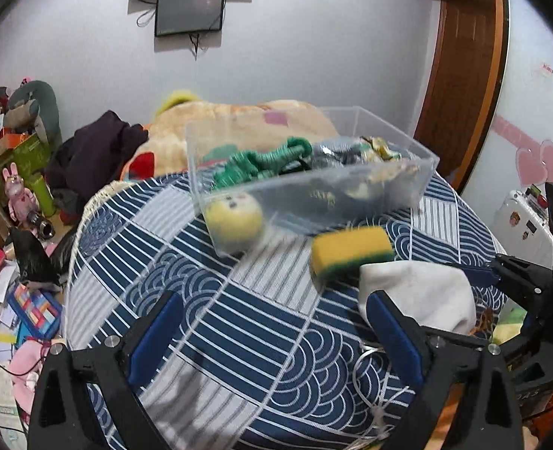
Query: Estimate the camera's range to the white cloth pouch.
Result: 0.128 m
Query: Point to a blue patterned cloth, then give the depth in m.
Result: x=238, y=343, 0.147 m
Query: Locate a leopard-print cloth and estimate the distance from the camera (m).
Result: Can't see any leopard-print cloth
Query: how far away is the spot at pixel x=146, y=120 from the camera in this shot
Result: 1.220 m
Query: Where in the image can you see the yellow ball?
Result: x=234, y=222
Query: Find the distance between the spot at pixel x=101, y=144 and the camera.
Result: 0.459 m
